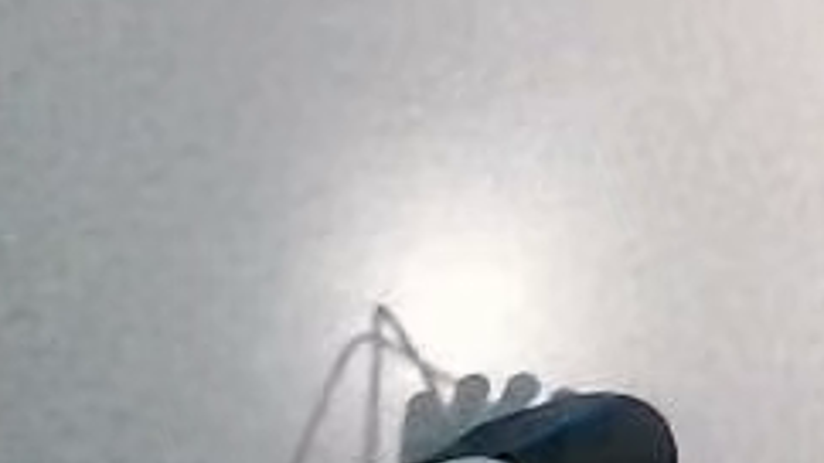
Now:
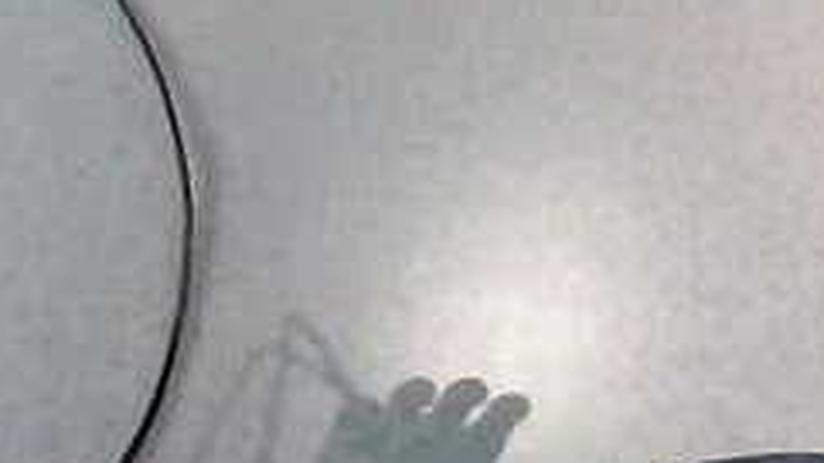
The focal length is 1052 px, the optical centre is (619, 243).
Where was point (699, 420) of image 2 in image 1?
[475, 388]
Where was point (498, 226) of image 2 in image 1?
[247, 239]
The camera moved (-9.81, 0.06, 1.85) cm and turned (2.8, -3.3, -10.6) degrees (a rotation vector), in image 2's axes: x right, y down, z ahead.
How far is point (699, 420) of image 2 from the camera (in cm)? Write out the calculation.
Match in image 1: (475, 388)
Lens distortion: small
Corrected for the turn = (475, 388) rotated by (-2.8, 3.3, 10.6) degrees = (506, 416)
Shift in x = 506 - 699 = -193 px
Pixels from centre = 506 - 619 = -113 px
Depth = (focal length * move right - pixels from centre * move ahead) / shift = (1052 * (-9.81) - (-113) * 1.85) / (-193) = (-10320.12 - (-209.05)) / (-193) = -10111.07 / (-193) = 52.4 cm
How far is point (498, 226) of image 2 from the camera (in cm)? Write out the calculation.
Match in image 1: (247, 239)
Lens distortion: small
Corrected for the turn = (247, 239) rotated by (-2.8, 3.3, 10.6) degrees = (316, 228)
Shift in x = 316 - 498 = -182 px
Pixels from centre = 316 - 619 = -303 px
Depth = (focal length * move right - pixels from centre * move ahead) / shift = (1052 * (-9.81) - (-303) * 1.85) / (-182) = (-10320.12 - (-560.55)) / (-182) = -9759.57 / (-182) = 53.6 cm
